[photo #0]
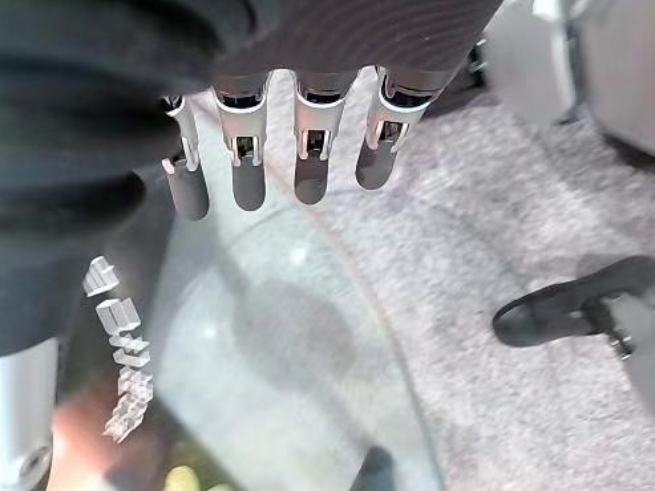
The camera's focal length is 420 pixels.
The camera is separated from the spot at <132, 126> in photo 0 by 5.2 centimetres.
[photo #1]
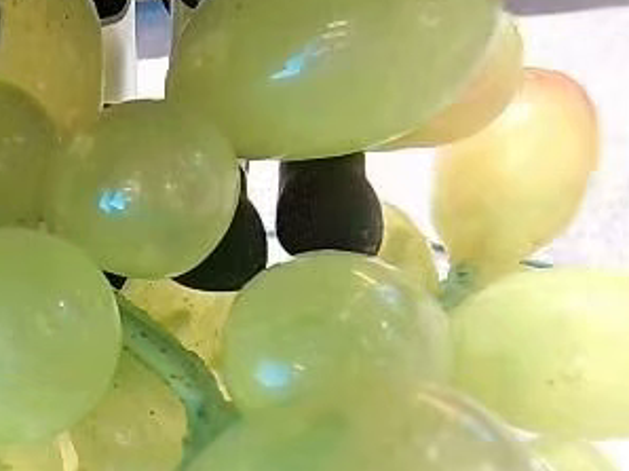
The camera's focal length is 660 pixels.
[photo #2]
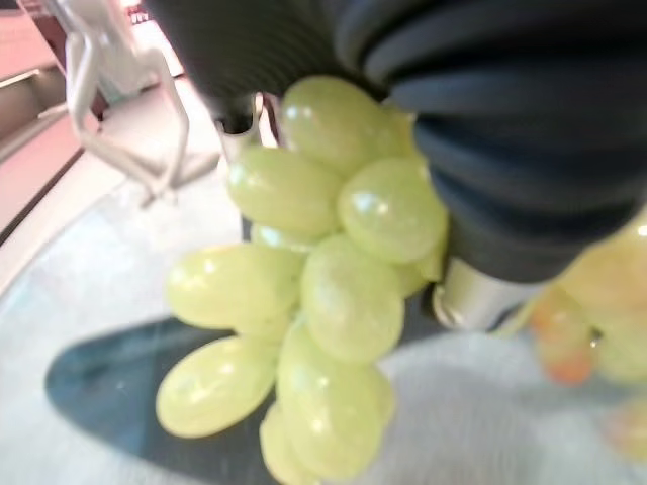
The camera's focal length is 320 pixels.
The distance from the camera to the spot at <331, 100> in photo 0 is 13.9 centimetres.
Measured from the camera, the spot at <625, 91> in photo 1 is 98.0 centimetres away.
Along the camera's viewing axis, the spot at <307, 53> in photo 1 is 8.0 centimetres out.
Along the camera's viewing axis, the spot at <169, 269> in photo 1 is 8.5 centimetres out.
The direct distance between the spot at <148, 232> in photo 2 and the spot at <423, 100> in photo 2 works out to 33.3 centimetres.
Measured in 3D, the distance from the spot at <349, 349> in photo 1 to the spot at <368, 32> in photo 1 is 3.8 centimetres.
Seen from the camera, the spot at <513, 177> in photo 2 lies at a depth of 4.6 centimetres.
